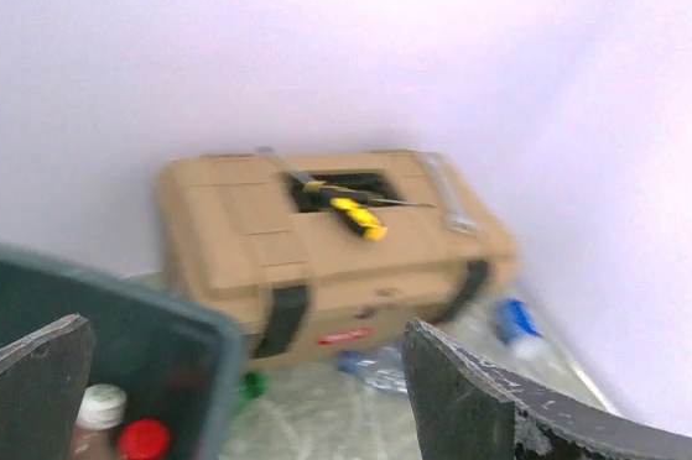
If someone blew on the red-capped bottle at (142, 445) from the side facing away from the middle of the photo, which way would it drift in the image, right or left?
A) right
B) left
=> A
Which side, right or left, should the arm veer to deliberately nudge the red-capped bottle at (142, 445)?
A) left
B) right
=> A
